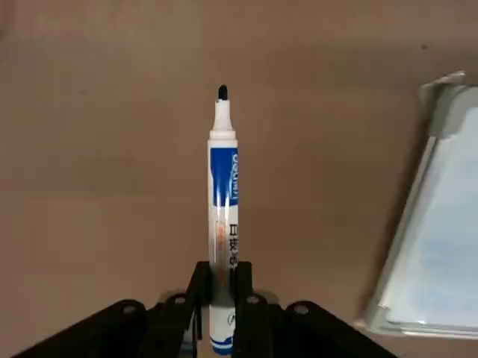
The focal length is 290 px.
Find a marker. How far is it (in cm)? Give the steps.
Location: (222, 175)
Endpoints: (208, 220), (237, 220)
Apparent span = 237 − 208 = 29 px
Actual span ≈ 1.4 cm
Distance = focal length × actual span ÷ apparent span = 290 × 1.4 ÷ 29 = 14.0 cm
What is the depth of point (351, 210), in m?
0.31
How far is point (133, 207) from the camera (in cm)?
31.4
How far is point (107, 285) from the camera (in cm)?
36.1
